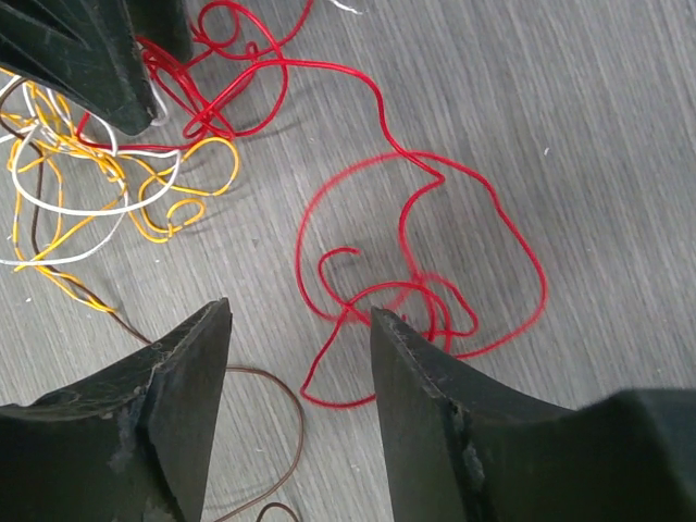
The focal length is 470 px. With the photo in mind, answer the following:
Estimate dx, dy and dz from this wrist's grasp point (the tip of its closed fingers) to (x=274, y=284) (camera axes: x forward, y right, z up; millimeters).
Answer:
(75, -19, 6)

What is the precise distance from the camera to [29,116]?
0.227 metres

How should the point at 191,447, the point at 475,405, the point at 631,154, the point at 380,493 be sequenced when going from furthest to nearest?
the point at 380,493, the point at 631,154, the point at 191,447, the point at 475,405

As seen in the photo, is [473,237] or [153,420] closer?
[153,420]

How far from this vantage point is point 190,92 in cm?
21.6

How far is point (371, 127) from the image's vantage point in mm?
213

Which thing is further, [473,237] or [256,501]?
[256,501]

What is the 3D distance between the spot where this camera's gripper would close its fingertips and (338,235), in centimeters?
7.7

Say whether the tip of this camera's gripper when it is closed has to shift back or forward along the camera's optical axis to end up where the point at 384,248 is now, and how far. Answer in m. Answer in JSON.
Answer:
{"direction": "forward", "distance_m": 0.069}

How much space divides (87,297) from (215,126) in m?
0.111

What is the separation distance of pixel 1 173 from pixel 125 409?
0.233 meters

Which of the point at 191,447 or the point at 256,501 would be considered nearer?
the point at 191,447

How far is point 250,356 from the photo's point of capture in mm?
227

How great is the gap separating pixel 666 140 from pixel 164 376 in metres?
0.215

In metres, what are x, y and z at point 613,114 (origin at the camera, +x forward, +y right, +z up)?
(0.204, 0.110, 0.061)

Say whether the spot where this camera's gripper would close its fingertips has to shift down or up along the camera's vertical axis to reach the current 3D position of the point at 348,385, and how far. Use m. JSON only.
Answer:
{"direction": "down", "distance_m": 0.042}

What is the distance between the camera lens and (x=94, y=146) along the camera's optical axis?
22.1 cm

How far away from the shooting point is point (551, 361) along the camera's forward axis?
215 mm

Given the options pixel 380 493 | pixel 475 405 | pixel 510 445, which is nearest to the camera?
pixel 510 445

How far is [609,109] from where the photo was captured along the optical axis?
0.204 m

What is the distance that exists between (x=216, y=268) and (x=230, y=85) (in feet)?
0.283

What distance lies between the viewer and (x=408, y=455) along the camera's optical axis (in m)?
0.099

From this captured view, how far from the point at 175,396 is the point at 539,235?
6.79 inches

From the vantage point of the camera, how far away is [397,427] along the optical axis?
109 millimetres

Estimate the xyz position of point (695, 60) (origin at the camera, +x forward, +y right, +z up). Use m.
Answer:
(0.200, 0.139, 0.081)

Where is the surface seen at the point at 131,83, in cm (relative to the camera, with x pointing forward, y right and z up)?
(14.4, -6.9, 5.7)

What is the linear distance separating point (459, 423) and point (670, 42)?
207 millimetres
